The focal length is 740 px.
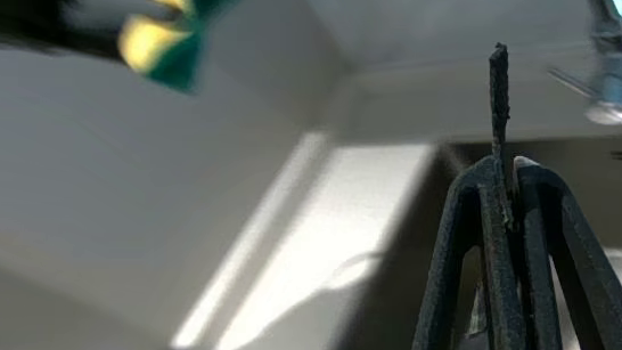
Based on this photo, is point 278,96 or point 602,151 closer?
point 602,151

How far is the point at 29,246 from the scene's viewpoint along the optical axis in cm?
80.2

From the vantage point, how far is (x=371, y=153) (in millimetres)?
1010

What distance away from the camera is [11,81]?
785 millimetres

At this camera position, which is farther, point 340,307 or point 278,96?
point 278,96

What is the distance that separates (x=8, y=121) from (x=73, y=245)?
5.72 inches

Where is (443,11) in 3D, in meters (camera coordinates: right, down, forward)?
(0.172, -0.208, 0.940)

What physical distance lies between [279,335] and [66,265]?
23.8 cm

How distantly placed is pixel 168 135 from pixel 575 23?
50.1 centimetres

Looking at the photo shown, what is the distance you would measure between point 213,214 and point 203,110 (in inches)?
5.27

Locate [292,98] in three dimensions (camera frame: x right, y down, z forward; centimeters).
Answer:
(-2.2, -10.8, 107.7)

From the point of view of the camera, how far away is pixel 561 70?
88.9cm

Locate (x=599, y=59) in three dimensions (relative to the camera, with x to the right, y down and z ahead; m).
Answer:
(0.307, -0.124, 0.752)

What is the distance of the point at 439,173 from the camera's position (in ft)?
3.124

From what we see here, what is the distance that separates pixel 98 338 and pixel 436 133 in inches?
18.59

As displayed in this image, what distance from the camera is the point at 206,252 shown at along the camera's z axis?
38.40 inches

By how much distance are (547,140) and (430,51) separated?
23.1 cm

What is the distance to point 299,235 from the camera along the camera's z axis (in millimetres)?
973

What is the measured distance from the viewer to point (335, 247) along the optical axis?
91.1cm

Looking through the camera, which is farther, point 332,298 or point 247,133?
point 247,133

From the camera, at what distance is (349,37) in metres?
1.079
